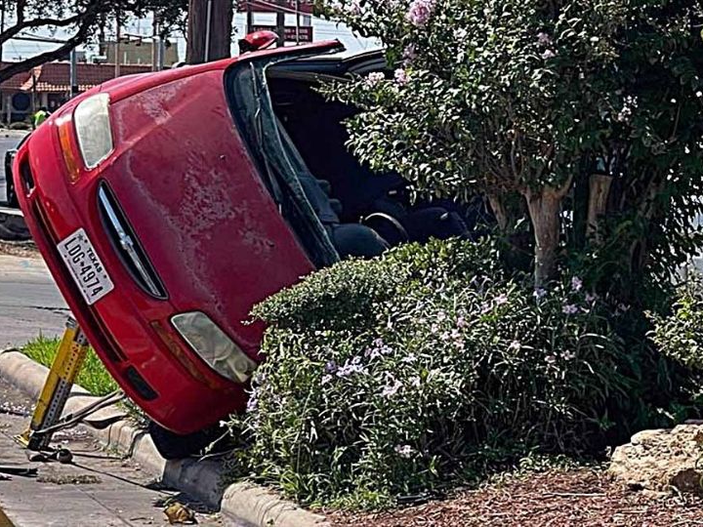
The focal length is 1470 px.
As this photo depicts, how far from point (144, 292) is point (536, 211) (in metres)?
1.96

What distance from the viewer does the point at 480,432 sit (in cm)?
660

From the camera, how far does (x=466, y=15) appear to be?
6686mm

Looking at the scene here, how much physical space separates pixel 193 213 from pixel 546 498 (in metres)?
2.48

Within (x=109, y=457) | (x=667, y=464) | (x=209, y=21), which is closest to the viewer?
(x=667, y=464)

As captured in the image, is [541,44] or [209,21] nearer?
[541,44]

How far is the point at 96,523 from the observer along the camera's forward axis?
6683 mm

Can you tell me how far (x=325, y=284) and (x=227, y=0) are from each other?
632cm

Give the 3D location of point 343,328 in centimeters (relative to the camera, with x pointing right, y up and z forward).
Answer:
(-4, -31, 701)

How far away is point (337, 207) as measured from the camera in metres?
8.62

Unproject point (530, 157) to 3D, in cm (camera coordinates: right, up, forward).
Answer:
(81, 48, 664)

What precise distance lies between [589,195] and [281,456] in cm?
190

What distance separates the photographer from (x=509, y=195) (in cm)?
705

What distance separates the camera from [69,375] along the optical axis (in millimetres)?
7974

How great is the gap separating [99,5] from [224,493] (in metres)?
18.2

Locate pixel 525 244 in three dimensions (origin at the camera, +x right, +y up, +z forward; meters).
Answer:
(0.86, 0.09, 7.24)

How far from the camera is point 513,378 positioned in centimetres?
648

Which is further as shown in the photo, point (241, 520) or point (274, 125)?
point (274, 125)

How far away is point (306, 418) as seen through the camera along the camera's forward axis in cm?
660

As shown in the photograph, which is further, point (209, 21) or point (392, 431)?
point (209, 21)

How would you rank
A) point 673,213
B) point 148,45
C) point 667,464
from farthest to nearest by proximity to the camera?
point 148,45 > point 673,213 > point 667,464

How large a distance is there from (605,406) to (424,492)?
0.96m

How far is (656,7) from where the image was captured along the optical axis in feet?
21.2
